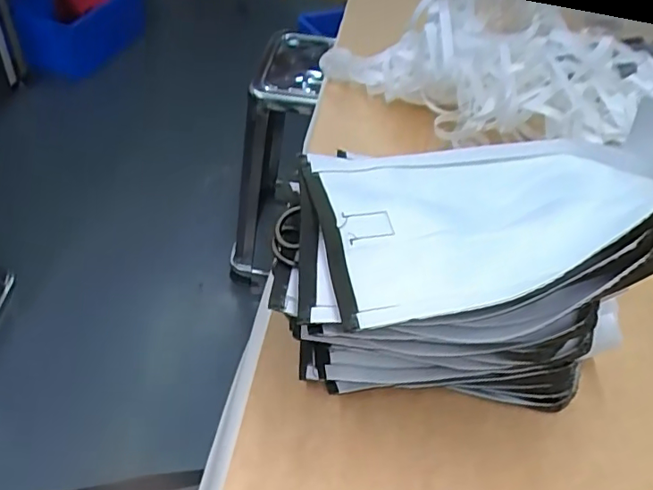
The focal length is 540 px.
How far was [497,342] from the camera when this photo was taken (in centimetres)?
30.0

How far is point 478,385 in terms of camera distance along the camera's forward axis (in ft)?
1.155

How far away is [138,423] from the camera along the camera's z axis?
1.347 m

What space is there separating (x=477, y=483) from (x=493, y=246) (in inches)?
5.74

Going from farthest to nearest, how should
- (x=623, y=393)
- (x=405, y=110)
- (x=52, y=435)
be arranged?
1. (x=52, y=435)
2. (x=405, y=110)
3. (x=623, y=393)

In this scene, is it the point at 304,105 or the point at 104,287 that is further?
the point at 104,287

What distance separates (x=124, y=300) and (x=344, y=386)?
1.190 m

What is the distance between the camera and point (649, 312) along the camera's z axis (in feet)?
1.392

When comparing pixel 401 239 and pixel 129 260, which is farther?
pixel 129 260

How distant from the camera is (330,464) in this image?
32.1cm

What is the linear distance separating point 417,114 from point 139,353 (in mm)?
1067

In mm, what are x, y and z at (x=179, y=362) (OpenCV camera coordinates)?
(-363, 291, 1327)

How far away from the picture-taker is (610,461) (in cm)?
34.4

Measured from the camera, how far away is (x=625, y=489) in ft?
1.097

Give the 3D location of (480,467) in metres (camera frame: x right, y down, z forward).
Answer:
(0.092, 0.133, 0.332)

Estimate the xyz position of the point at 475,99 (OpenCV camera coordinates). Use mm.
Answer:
(139, -136, 518)

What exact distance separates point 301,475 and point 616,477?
191 mm

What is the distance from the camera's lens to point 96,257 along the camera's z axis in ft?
4.561

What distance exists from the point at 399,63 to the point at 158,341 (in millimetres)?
1016

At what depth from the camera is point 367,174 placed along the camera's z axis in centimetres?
32.8

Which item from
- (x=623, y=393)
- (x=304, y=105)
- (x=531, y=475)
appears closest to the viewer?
(x=531, y=475)

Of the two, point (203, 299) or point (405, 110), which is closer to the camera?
point (405, 110)

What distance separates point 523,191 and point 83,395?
1.391 metres
